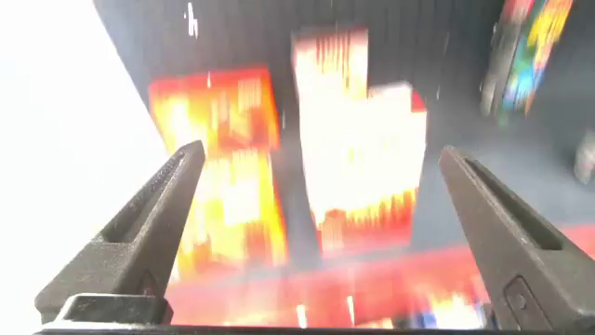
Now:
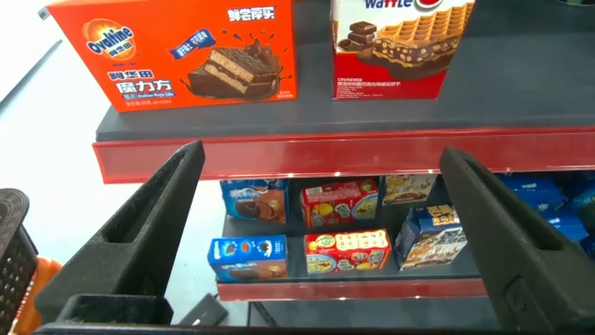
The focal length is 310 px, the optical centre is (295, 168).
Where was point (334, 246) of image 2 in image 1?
out of view
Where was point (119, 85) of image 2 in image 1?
hidden
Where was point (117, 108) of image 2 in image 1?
hidden
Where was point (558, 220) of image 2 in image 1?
hidden
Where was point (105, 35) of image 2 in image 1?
hidden
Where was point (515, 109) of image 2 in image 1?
hidden
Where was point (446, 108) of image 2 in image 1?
[417, 238]
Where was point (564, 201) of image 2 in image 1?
hidden
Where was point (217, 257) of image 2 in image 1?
out of view
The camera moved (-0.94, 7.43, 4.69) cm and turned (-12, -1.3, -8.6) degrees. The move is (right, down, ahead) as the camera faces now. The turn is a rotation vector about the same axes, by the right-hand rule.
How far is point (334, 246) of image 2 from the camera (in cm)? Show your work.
Match in image 1: out of view, so can't triangulate
Estimated depth: about 48.6 cm
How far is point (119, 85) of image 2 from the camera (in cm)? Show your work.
Match in image 1: hidden, so can't triangulate
Estimated depth: about 25.2 cm
